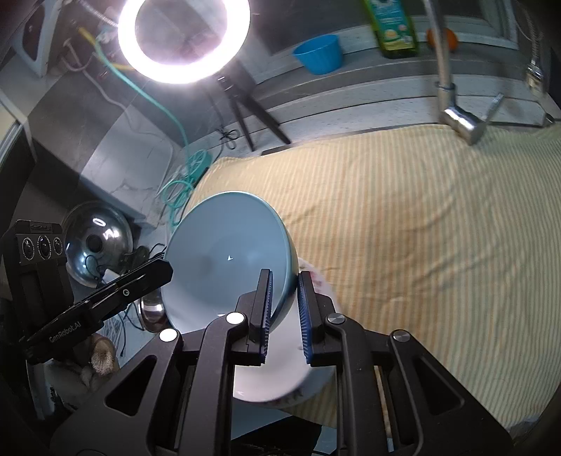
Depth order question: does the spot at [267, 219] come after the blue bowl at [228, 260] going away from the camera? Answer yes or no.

no

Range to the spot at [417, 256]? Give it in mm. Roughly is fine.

206

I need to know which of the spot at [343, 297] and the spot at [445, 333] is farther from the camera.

spot at [343, 297]

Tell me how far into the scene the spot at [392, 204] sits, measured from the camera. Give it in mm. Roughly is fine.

246

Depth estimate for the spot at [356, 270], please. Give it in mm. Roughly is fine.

238

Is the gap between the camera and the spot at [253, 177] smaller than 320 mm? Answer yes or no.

no

